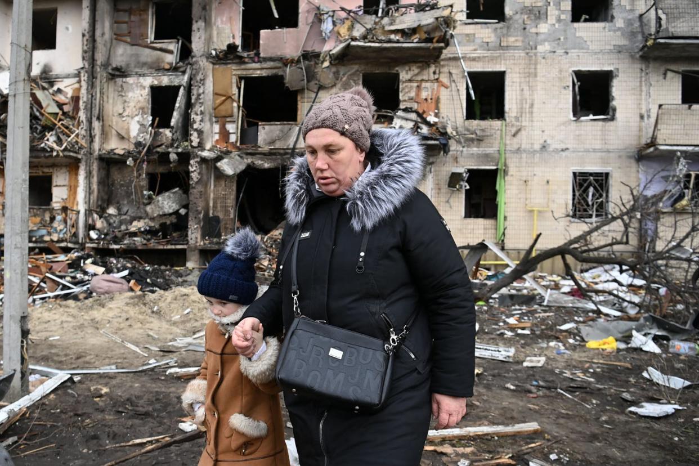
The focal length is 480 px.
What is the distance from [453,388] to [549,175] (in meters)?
15.6

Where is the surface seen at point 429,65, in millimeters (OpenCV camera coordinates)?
(2669, -5630, 16000)

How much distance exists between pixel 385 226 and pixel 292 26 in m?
20.0

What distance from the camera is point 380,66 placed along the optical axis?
52.9 feet

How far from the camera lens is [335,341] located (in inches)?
67.6

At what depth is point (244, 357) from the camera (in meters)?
2.10

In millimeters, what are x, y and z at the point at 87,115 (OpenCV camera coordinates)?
(-9329, -4178, 17000)

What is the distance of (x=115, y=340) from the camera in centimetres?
793

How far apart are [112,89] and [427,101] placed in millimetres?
11458

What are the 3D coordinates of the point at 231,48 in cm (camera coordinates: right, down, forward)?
(-406, -634, 1636)

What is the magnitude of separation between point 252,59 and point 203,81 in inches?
73.5

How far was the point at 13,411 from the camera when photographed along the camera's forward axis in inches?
160

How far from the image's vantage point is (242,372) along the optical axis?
2.14 meters

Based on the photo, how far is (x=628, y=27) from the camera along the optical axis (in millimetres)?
15875

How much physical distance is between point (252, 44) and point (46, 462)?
17173 mm

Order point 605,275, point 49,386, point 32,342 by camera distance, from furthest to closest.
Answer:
1. point 605,275
2. point 32,342
3. point 49,386

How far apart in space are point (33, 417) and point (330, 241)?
153 inches

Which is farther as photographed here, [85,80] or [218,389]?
[85,80]

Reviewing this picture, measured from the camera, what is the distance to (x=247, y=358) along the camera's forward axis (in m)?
2.08

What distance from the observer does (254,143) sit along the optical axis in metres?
16.7

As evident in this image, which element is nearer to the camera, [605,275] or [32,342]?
[32,342]

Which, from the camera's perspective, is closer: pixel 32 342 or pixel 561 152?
pixel 32 342

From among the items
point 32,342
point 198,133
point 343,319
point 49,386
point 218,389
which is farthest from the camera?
point 198,133
